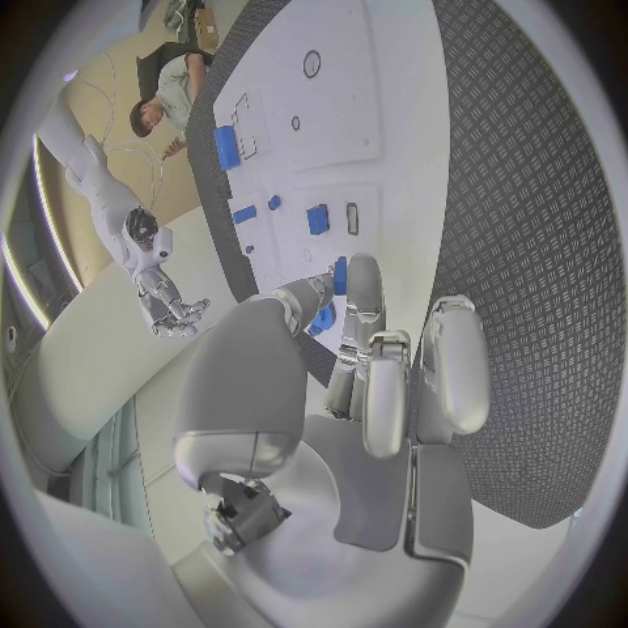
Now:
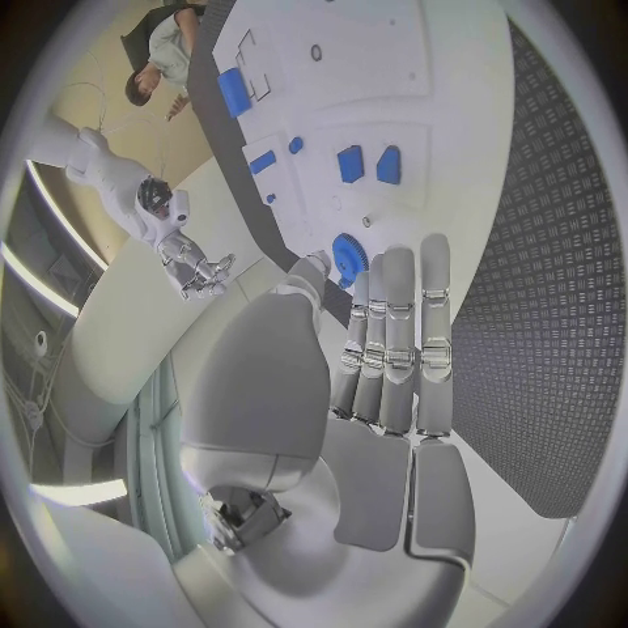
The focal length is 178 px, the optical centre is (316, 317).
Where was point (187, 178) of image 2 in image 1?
[174, 221]
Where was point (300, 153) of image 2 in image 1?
[277, 210]
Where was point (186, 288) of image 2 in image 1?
[157, 324]
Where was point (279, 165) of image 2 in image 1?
[259, 219]
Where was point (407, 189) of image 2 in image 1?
[363, 239]
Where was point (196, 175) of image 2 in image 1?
[182, 219]
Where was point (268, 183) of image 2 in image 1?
[248, 235]
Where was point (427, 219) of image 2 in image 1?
[381, 264]
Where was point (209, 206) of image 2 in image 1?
[191, 252]
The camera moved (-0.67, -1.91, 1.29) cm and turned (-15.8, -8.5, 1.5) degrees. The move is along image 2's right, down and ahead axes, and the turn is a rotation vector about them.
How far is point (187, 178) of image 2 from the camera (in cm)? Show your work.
Same point in image 1: (174, 221)
Lens distortion: too large to triangulate
Depth by eye: about 102.9 cm
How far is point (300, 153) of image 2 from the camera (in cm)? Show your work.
Same point in image 1: (277, 210)
Lens distortion: too large to triangulate
Depth by eye: about 18.3 cm
